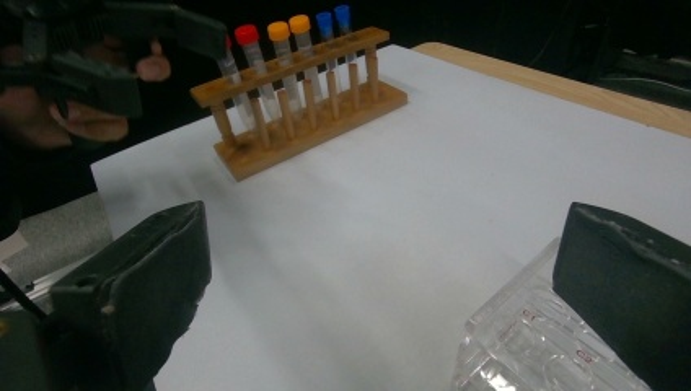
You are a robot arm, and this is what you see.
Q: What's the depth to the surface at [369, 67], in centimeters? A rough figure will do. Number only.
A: 44
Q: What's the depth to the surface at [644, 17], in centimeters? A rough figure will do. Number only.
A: 158
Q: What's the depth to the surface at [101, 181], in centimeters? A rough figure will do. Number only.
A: 41
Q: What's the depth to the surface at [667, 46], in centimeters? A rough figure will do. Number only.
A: 168
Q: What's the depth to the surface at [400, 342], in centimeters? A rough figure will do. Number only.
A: 23
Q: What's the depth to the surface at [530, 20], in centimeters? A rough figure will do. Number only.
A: 139
